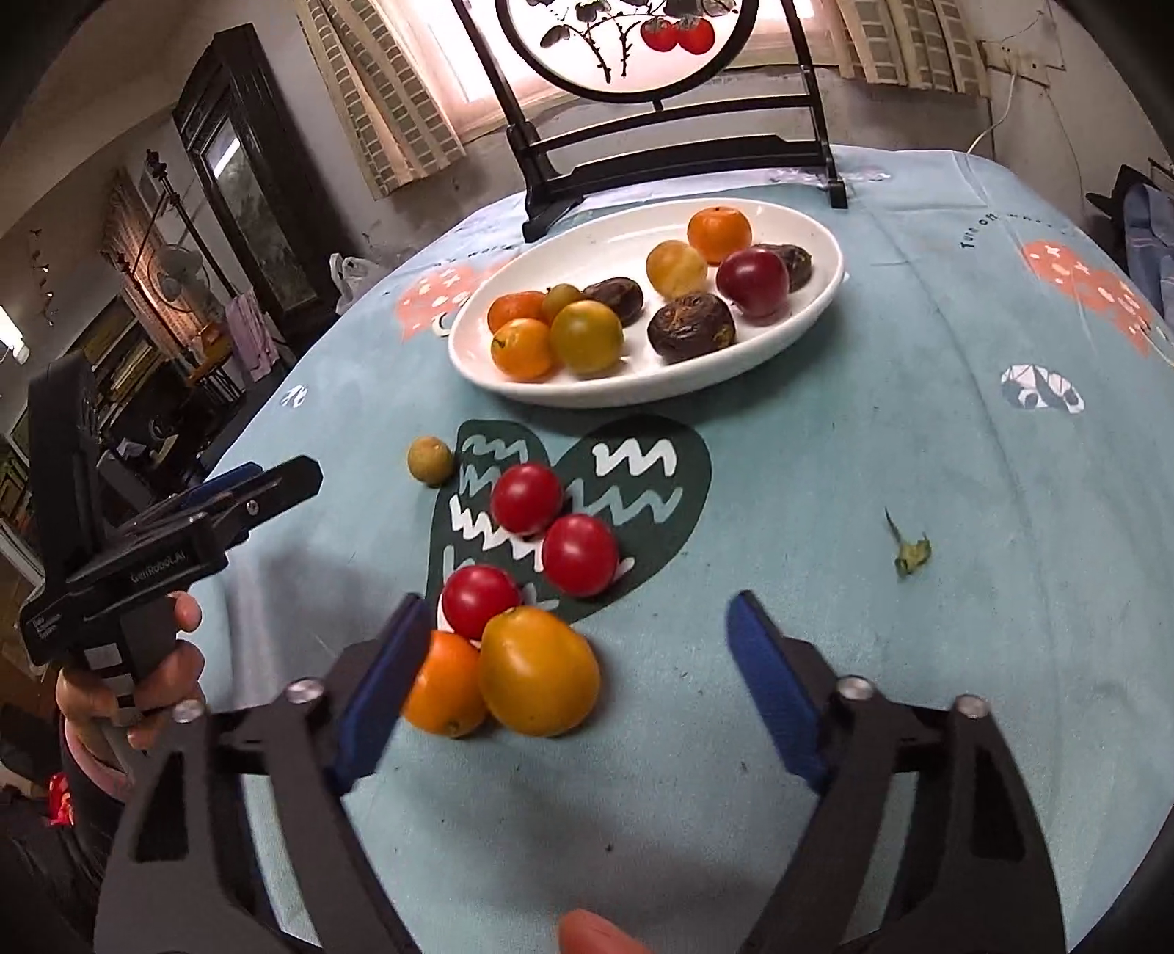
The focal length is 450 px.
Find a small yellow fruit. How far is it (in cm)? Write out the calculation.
Location: (430, 459)
Edge pixels: (420, 481), (440, 440)
Size in the image = √((440 − 420)² + (481 − 440)²) = 46 px
True size ≈ 2.4 cm
Depth = focal length × true size ÷ size in the image = 450 × 2.4 ÷ 46 = 23.5 cm
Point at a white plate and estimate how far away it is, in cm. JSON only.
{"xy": [613, 246], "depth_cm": 34.6}
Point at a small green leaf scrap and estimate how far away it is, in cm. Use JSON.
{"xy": [910, 555], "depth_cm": 12.1}
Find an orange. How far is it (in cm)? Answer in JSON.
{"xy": [446, 704], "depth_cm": 12.6}
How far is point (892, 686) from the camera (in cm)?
10.1
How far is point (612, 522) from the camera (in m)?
0.184
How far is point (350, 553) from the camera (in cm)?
22.7
